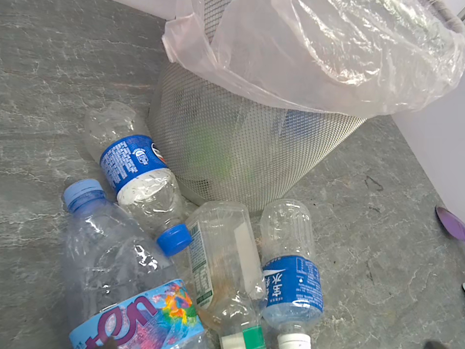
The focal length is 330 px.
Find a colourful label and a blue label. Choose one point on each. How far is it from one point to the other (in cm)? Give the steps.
Colourful label: pixel (151, 321), depth: about 25.4 cm
Blue label: pixel (132, 158), depth: about 31.8 cm
Gap across the image: about 12.7 cm
Depth gap = 31.8 - 25.4 = 6.4 cm
Straight-line distance = sqrt(gap across the image^2 + depth gap^2) = sqrt(12.7^2 + 6.4^2) = 14.2 cm
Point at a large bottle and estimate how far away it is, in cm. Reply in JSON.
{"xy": [128, 300], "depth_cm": 25.4}
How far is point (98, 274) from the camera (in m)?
0.25
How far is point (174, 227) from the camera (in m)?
0.32
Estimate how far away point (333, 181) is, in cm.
57.4
